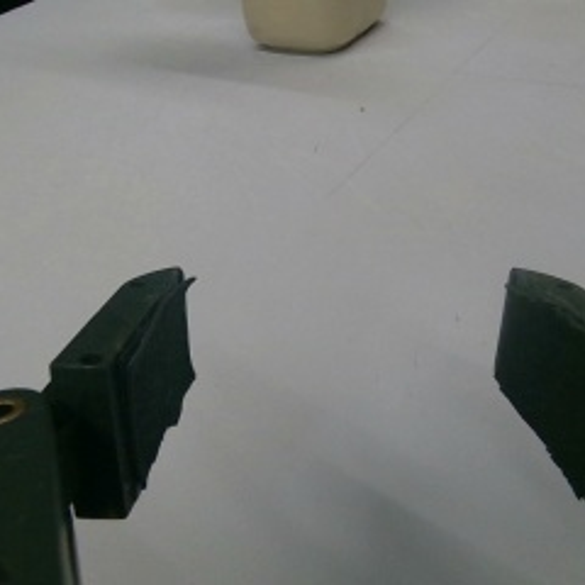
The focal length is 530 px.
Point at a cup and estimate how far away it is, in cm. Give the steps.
Pixel: (313, 25)
Edge pixels: (247, 26), (374, 26)
Apparent span = 374 − 247 = 127 px
Real span ≈ 8.4 cm
Distance = focal length × real span ÷ apparent span = 530 × 8.4 ÷ 127 = 35.1 cm
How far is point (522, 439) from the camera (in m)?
0.138
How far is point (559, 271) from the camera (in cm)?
17.8
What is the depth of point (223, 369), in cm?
16.9
